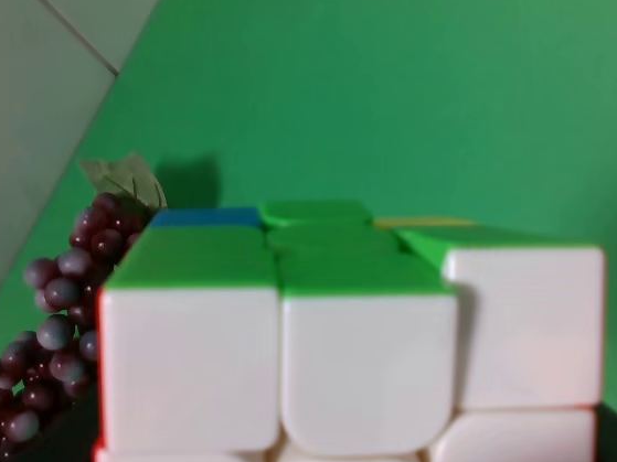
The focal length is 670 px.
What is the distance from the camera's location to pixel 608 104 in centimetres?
36.1

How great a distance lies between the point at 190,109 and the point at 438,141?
18.1 centimetres

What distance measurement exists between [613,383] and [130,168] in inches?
11.29

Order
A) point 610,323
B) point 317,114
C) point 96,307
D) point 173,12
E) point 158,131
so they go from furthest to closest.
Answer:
point 173,12
point 158,131
point 317,114
point 96,307
point 610,323

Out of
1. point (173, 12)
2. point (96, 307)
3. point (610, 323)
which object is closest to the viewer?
point (610, 323)

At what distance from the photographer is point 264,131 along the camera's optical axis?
17.31 inches

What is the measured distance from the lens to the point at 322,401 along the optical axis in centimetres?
7.6

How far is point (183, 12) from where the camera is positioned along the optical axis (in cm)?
50.9

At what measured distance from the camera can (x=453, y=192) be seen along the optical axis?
14.86 inches

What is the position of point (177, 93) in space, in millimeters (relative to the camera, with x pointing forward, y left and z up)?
(481, 95, 99)

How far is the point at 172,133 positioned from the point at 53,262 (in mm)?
135

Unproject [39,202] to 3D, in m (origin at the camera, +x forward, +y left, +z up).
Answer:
(0.493, 0.198, 0.021)

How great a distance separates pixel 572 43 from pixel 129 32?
0.32 meters

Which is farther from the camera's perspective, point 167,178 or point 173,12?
point 173,12

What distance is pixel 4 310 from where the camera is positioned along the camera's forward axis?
0.48 metres

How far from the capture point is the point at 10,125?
18.04 inches

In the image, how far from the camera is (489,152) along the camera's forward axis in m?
0.38

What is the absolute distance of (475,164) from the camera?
37.8 centimetres

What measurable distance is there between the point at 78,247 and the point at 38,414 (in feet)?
0.32

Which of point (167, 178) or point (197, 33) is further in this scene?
point (197, 33)

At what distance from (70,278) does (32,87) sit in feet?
0.54

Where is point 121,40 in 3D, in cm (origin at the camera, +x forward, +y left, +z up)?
(50.8, 14.2, 14.5)

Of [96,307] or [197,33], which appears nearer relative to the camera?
[96,307]
